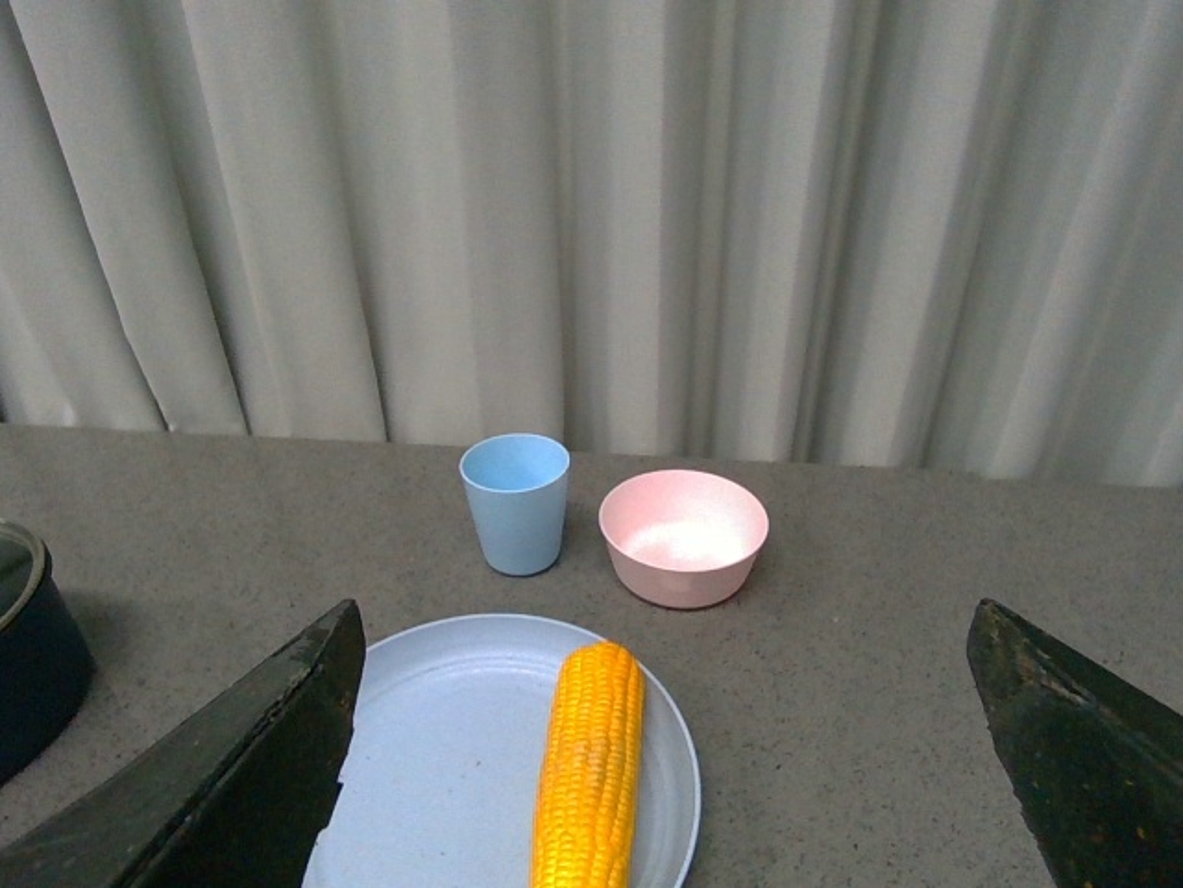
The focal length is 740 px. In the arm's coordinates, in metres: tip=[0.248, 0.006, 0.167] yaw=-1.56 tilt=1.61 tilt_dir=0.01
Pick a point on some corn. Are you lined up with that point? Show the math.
Corn: at (585, 813)
Spot straight below the gripper: below the image
Gap right in the image: about -0.019 m
Gap up in the image: about 0.135 m
Image right, in the arm's axes = (cos(yaw), sin(yaw)) = (cos(-1.56), sin(-1.56)) = (0.011, -1.000)
Image up, in the arm's axes = (-sin(yaw), cos(yaw)) = (1.000, 0.011)
Move = gap right * image right + gap up * image up = -0.019 * (0.011, -1.000) + 0.135 * (1.000, 0.011) = (0.135, 0.020) m
New position = tip + move = (0.248, 0.006) + (0.135, 0.020) = (0.383, 0.026) m
Length of the move = sqrt(0.135^2 + 0.020^2) = 0.136 m
Lined up (within 0.02 m)? 0.136 >= 0.02, so no
